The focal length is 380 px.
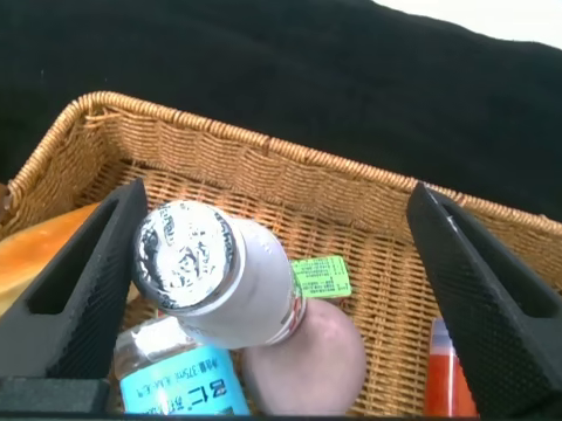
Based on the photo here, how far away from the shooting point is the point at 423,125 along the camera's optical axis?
37.9 centimetres

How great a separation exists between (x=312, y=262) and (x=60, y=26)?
34.1 cm

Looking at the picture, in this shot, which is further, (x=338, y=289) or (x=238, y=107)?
(x=238, y=107)

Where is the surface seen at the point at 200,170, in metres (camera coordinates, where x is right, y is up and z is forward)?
(-0.062, 0.031, 0.290)

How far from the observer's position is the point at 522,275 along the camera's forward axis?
0.10 m

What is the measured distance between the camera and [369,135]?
36.1cm

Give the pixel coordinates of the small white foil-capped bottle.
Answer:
[217, 281]

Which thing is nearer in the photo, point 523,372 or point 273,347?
point 523,372

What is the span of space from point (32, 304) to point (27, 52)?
36.2 centimetres

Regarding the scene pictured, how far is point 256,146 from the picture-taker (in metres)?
0.26

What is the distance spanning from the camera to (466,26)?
1.579 feet

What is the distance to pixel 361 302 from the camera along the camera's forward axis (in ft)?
0.91

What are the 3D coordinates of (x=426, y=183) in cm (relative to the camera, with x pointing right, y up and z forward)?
(12.7, 2.4, 34.5)

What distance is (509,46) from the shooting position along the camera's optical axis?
46.6 centimetres

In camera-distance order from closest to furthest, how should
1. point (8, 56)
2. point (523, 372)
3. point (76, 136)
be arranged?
point (523, 372) < point (76, 136) < point (8, 56)

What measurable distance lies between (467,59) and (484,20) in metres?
0.10

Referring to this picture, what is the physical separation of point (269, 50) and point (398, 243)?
234 millimetres

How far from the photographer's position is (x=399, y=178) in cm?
25.9
